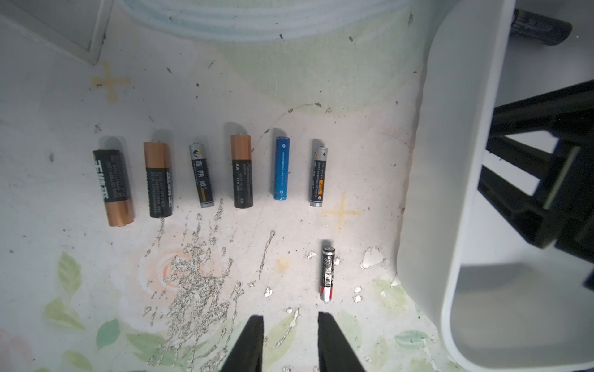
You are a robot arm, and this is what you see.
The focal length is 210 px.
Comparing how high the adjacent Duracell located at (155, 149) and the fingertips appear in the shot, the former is higher.
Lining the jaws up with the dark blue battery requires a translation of 0.8 cm left and 3.7 cm up.
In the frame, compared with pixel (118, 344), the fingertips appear higher.
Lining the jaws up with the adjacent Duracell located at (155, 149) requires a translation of 9.0 cm left and 5.1 cm up.
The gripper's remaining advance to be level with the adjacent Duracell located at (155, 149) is 7.4 cm.
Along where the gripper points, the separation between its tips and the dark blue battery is 8.1 cm.
